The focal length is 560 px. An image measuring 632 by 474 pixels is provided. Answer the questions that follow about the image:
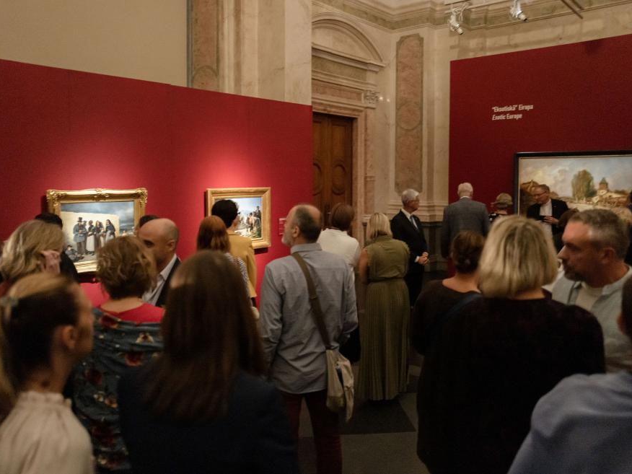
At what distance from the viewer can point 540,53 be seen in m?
9.75

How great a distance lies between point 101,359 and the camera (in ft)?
7.32

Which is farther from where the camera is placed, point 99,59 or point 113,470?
point 99,59

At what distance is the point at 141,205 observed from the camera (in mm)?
5803

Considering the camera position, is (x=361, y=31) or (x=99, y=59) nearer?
(x=99, y=59)

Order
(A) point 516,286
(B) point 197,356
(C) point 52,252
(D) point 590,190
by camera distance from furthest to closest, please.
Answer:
1. (D) point 590,190
2. (C) point 52,252
3. (A) point 516,286
4. (B) point 197,356

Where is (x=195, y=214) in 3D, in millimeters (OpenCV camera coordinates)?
(-1402, -261, 6513)

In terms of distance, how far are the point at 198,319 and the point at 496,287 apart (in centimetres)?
119

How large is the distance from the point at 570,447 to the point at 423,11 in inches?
487

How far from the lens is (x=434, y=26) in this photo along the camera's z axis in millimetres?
12537

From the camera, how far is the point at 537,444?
4.90 ft

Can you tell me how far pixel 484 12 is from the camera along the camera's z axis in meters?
12.0

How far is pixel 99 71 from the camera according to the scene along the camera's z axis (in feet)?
25.1

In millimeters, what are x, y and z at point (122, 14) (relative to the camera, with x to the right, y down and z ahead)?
(-2727, -3128, 7844)

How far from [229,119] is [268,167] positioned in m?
0.90

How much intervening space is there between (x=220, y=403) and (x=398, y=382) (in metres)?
4.26

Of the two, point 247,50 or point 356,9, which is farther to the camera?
point 356,9

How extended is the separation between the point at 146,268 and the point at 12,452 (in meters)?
1.08

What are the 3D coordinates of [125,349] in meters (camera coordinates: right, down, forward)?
(-0.75, 0.44, 2.20)

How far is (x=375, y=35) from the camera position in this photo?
12.2 meters

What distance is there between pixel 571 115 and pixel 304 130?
4812 mm

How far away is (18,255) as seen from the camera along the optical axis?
2657 mm

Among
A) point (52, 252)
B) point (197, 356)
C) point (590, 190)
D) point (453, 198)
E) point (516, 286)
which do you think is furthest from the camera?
point (453, 198)
